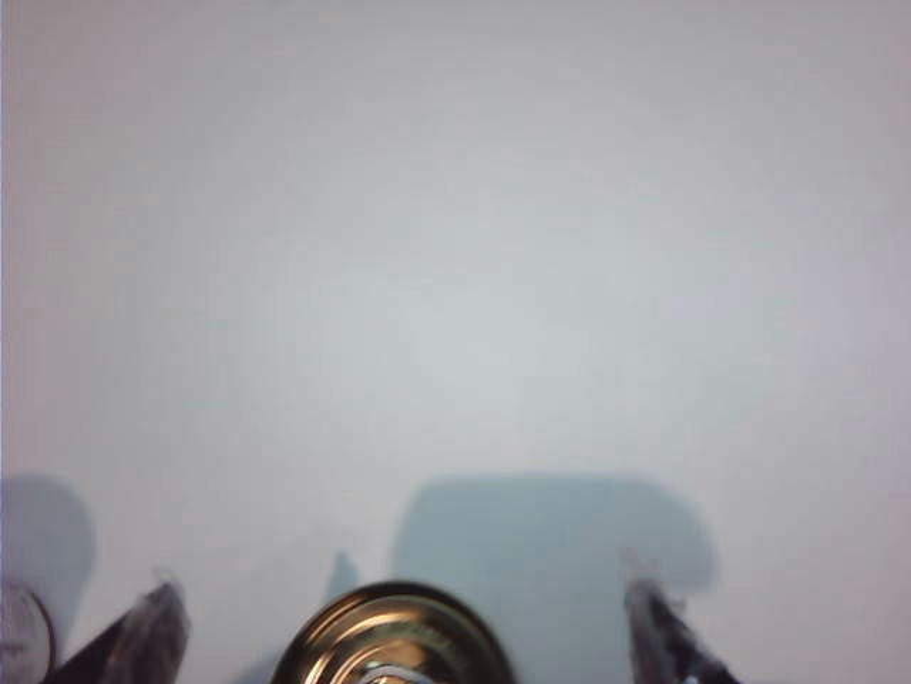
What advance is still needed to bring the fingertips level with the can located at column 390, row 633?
About 2.6 cm.
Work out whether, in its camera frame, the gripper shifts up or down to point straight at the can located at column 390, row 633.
Down.
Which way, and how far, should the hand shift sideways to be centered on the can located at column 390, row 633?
0.8 cm to the left.
